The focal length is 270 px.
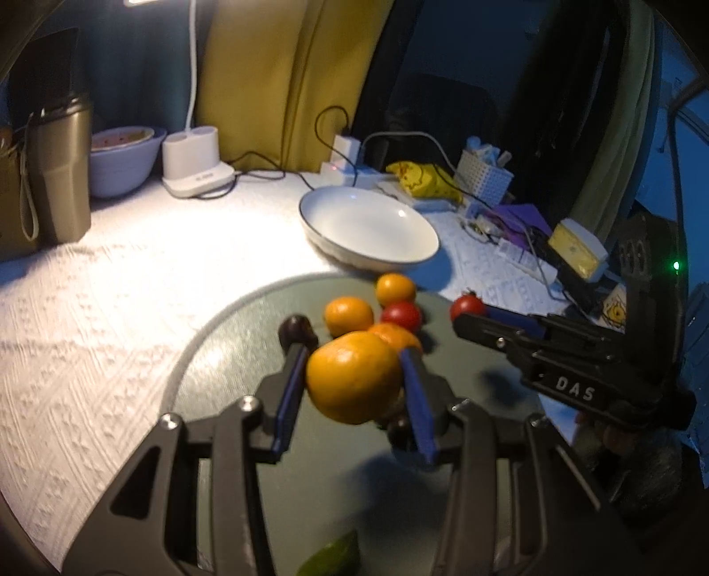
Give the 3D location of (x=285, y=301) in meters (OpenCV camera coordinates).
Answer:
(-0.057, 0.012, 0.226)

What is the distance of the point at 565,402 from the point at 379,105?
0.573 m

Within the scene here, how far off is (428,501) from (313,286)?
20.2 cm

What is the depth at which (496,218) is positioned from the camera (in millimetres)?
484

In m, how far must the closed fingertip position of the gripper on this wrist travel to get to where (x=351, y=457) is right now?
0.072

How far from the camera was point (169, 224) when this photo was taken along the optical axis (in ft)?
0.844

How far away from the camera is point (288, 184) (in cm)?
41.4

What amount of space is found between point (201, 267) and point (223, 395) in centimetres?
13.1

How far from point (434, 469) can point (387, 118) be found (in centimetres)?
60.9

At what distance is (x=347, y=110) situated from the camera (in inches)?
15.63

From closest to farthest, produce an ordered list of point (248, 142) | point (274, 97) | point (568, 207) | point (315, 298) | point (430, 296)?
point (315, 298)
point (430, 296)
point (274, 97)
point (248, 142)
point (568, 207)

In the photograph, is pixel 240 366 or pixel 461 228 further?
pixel 461 228

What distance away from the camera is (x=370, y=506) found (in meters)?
0.121

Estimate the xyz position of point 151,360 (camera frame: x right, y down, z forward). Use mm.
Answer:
(-141, 51, 148)

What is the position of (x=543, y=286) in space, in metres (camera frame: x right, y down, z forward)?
(0.327, 0.000, 0.382)

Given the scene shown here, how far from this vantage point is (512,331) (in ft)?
0.464

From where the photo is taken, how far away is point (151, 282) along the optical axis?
19.5cm

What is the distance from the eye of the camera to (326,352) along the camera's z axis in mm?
106

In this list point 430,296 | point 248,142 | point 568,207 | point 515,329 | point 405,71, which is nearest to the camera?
point 515,329

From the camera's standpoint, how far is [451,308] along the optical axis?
0.188 metres

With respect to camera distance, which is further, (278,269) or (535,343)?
(278,269)

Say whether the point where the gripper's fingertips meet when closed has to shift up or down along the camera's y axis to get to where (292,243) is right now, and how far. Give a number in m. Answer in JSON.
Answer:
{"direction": "up", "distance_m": 0.082}

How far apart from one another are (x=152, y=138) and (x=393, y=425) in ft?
1.390

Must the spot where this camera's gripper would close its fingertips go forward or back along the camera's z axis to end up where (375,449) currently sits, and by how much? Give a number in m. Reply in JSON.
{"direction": "forward", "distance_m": 0.020}

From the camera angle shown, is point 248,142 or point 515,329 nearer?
point 515,329

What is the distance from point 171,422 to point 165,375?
11.3 cm

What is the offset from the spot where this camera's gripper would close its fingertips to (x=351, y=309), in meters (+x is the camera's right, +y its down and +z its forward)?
(0.000, -0.019, 0.067)
